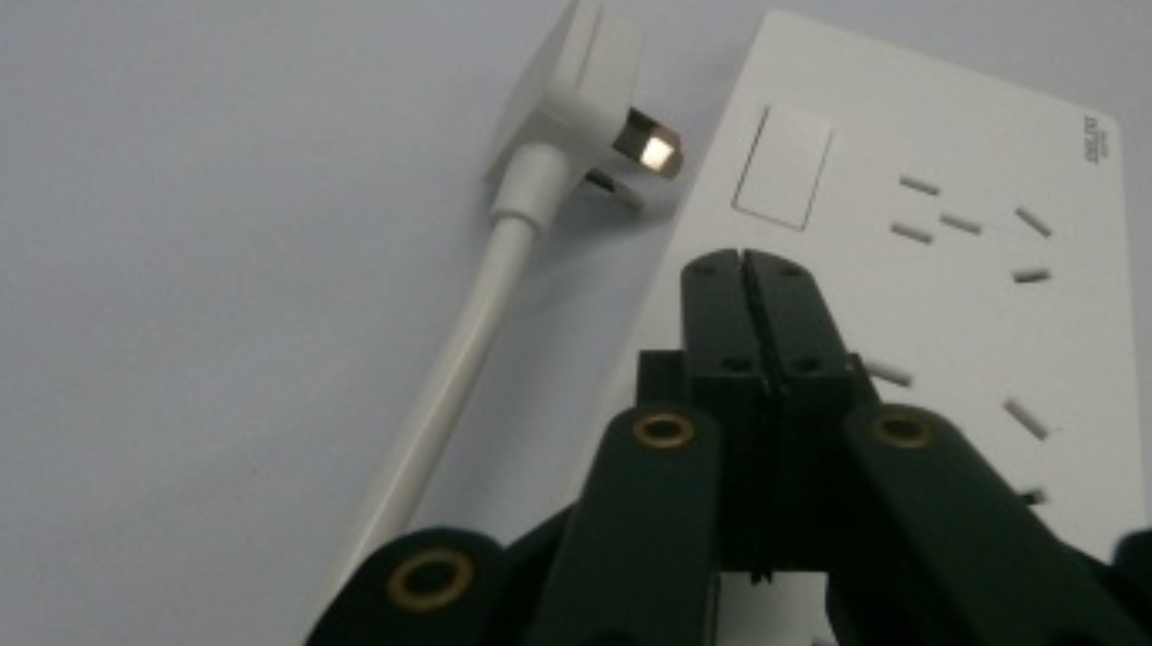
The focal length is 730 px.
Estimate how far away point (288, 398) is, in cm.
12.9
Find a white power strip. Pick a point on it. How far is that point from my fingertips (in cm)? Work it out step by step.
Where the fingertips would meet: at (726, 321), depth ≈ 11.4 cm
White power strip: at (904, 173), depth ≈ 14.5 cm
Ahead = object depth − fingertip depth = 14.5 − 11.4 = 3.1 cm
Right of the fingertips ≈ 3.8 cm
Down from the fingertips ≈ -2.7 cm
Distance = √(ahead² + right² + down²) = √(3.1² + 3.8² + (-2.7)²) = 5.6 cm
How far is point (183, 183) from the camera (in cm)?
15.1
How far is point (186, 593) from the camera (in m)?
0.110
